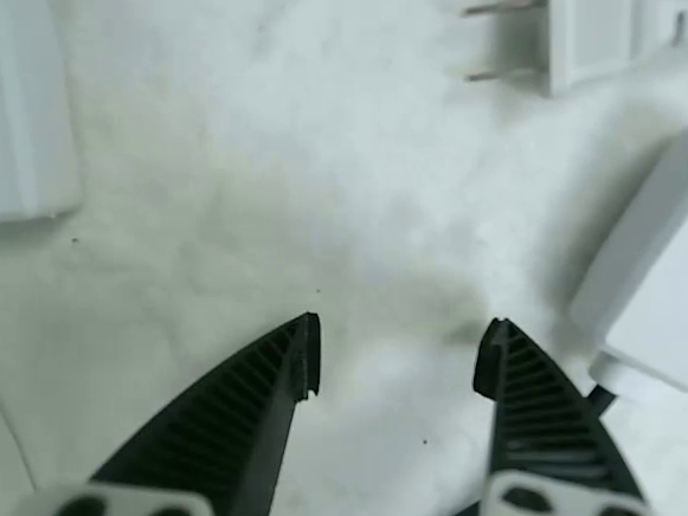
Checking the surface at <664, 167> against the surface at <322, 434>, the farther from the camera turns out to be the surface at <322, 434>.
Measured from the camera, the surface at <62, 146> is 0.147 meters away.
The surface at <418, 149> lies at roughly 0.144 meters from the camera.
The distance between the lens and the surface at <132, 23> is 0.141 meters.
